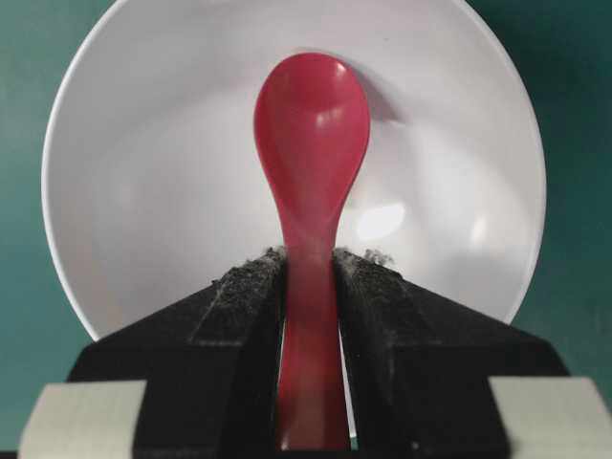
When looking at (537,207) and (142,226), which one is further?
(142,226)

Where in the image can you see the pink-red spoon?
[311, 125]

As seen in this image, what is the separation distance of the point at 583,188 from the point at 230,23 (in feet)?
0.47

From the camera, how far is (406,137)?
0.23m

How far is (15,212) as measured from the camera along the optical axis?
28.9cm

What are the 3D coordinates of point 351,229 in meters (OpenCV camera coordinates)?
(0.019, -0.003, 0.241)

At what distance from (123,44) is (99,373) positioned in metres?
0.15

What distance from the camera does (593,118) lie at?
231 millimetres

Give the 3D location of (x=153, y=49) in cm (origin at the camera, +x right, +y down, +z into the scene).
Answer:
(-4.9, -6.3, 20.6)

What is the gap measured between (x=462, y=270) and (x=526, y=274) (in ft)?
0.10

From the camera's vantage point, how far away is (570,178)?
0.773 feet

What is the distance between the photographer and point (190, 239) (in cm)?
24.5

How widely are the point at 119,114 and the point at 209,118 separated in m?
0.04

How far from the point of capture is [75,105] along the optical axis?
0.20 meters

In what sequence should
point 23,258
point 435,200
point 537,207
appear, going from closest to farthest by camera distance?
point 537,207 → point 435,200 → point 23,258

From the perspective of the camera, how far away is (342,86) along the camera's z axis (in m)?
0.19

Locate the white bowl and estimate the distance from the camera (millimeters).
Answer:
[144, 172], 232 millimeters

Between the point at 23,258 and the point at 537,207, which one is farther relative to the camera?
the point at 23,258

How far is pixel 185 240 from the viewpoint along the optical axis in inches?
9.62
